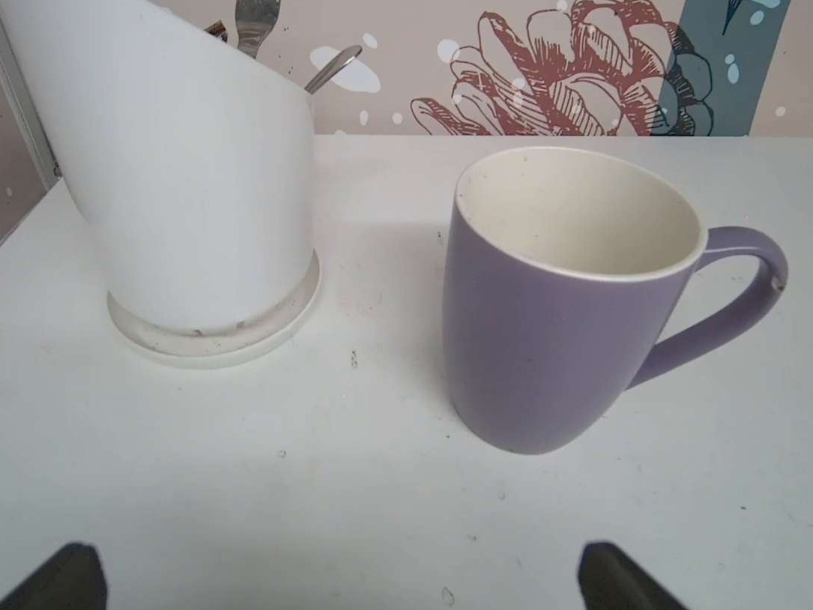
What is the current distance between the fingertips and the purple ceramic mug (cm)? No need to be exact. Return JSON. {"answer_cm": 16}
